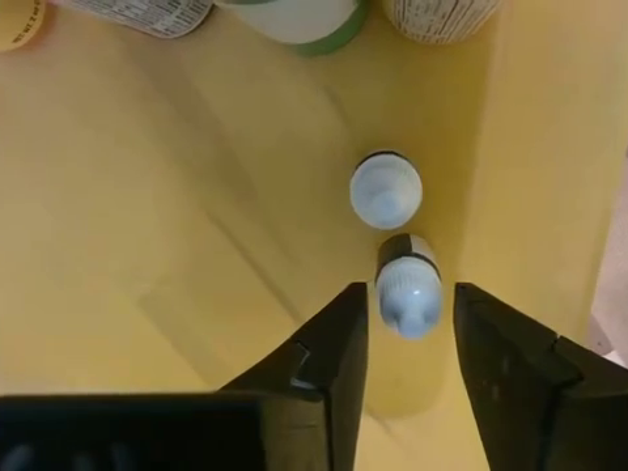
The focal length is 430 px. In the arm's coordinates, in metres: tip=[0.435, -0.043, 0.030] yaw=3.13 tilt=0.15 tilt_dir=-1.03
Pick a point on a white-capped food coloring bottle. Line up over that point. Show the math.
White-capped food coloring bottle: at (407, 288)
Spot straight below the gripper: (418, 305)
Offset right in the picture ≈ -0.002 m
Offset up in the picture ≈ 0.007 m
Picture right, in the arm's axes = (cos(yaw), sin(yaw)) = (cos(3.13), sin(3.13)) = (-1.000, 0.012)
Picture up, in the arm's axes = (-sin(yaw), cos(yaw)) = (-0.012, -1.000)
Move = offset right × picture right + offset up × picture up = -0.002 × (-1.000, 0.012) + 0.007 × (-0.012, -1.000) = (0.002, -0.007) m
Goal = tip + move = (0.435, -0.043) + (0.002, -0.007) = (0.437, -0.050) m
Length of the move = √(0.002² + (-0.007)²) = 0.007 m
Lined up before the move (within 0.02 m)? 0.007 < 0.02, so yes
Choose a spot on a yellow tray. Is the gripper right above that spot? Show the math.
Yellow tray: at (158, 249)
Spot straight below the gripper: (418, 305)
Offset right in the picture ≈ -0.088 m
Offset up in the picture ≈ 0.004 m
Picture right, in the arm's axes = (cos(yaw), sin(yaw)) = (cos(3.13), sin(3.13)) = (-1.000, 0.012)
Picture up, in the arm's axes = (-sin(yaw), cos(yaw)) = (-0.012, -1.000)
Move = offset right × picture right + offset up × picture up = -0.088 × (-1.000, 0.012) + 0.004 × (-0.012, -1.000) = (0.088, -0.005) m
Goal = tip + move = (0.435, -0.043) + (0.088, -0.005) = (0.523, -0.048) m
Length of the move = √(0.088² + (-0.005)²) = 0.088 m
Lined up (within 0.02 m)? 0.088 ≥ 0.02, so no
